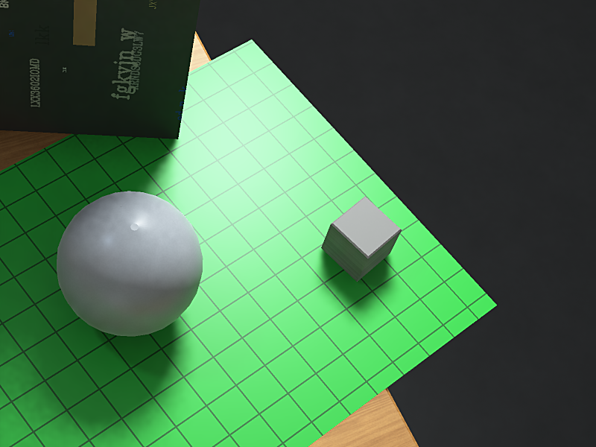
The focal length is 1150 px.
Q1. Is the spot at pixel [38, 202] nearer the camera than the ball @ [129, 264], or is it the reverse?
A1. The ball @ [129, 264]

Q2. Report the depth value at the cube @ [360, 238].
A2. 57.1 cm

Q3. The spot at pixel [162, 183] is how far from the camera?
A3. 59.7 cm

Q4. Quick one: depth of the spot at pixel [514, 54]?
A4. 187.3 cm

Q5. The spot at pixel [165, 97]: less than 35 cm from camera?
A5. No

